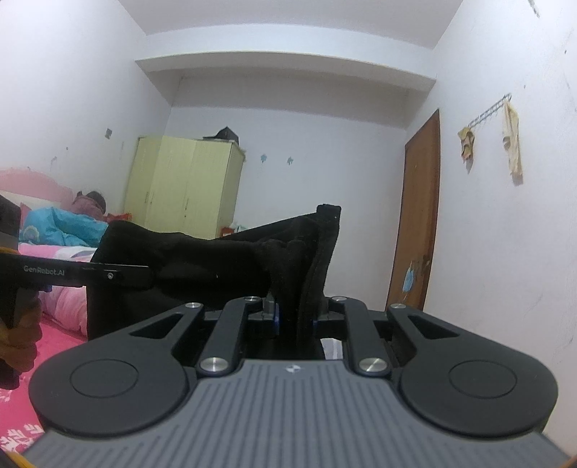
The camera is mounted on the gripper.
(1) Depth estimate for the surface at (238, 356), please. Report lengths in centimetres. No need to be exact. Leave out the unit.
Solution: 6
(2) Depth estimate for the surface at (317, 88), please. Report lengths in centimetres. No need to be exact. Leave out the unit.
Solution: 256
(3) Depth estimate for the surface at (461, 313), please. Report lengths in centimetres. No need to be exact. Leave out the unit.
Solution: 109
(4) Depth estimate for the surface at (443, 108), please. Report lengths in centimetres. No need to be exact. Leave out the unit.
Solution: 155
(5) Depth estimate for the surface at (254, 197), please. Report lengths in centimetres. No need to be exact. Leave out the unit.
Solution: 254
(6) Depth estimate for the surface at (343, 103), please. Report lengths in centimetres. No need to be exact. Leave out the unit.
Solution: 253
